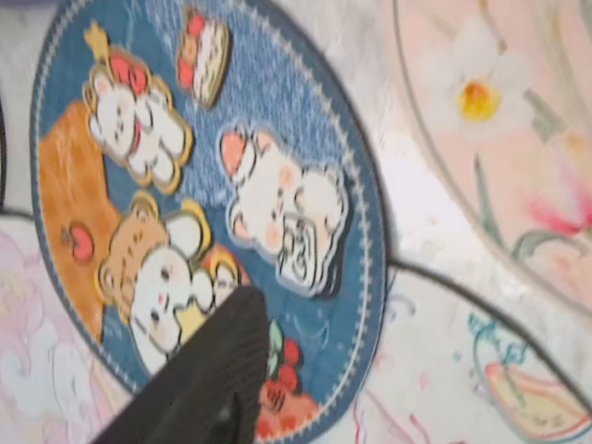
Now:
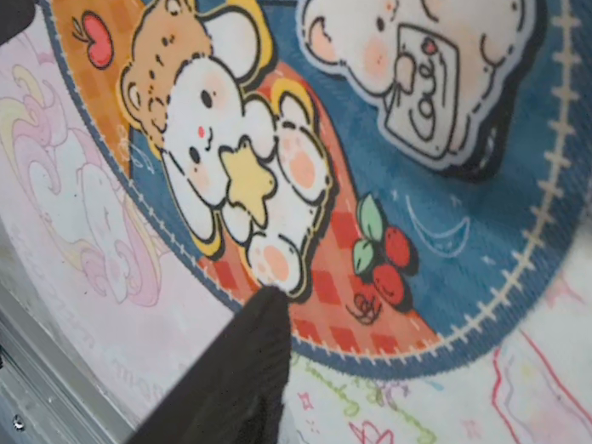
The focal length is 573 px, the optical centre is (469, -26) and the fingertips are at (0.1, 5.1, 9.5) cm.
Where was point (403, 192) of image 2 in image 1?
[292, 314]
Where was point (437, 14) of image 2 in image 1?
[303, 207]
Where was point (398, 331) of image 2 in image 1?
[296, 410]
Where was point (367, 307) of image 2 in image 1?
[275, 398]
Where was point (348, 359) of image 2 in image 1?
out of view
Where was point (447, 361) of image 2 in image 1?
[326, 423]
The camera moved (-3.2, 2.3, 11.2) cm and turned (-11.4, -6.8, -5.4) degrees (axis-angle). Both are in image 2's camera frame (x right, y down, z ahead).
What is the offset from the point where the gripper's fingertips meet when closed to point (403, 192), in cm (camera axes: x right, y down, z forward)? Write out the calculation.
Same point in image 1: (292, 314)
Lens distortion: small, but non-square pixels can throw off triangulation
Depth by eye ≈ 12.5 cm
Right of the camera ≈ -1.4 cm
Down from the camera ≈ 4.4 cm
From the fingertips = (right, down, depth) - fingertips = (-1.4, 4.4, 12.5) - (0.1, 5.1, 9.5) = (-1.5, -0.7, 3.0) cm
If I closed now, would that point be between the fingertips? no
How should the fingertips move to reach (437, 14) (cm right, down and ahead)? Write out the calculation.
Same point in image 1: (303, 207)
Lens distortion: small
With the camera's turn undone = (303, 207) rotated by (11.4, 6.8, 5.4) degrees = (367, 66)
Disparity in x = 367 - 437 = -70 px
Pixels from centre = 367 - 469 = -102 px
Depth = (focal length × move right - pixels from centre × move ahead) / disparity = (573 × (-3.2) - (-102) × 11.2) / (-70) = (-1833.6 - (-1142.4)) / (-70) = -691.2 / (-70) = 9.9 cm
Right of the camera = (x - centre x) × depth / focal length = (437 - 469) × 9.9 / 573 = -0.6 cm
Down from the camera = (y - centre y) × depth / focal length = (14 - (-26)) × 9.9 / 573 = 0.7 cm
From the fingertips = (right, down, depth) - fingertips = (-0.6, 0.7, 9.9) - (0.1, 5.1, 9.5) = (-0.7, -4.4, 0.4) cm
If I closed now, would that point be between the fingertips? no
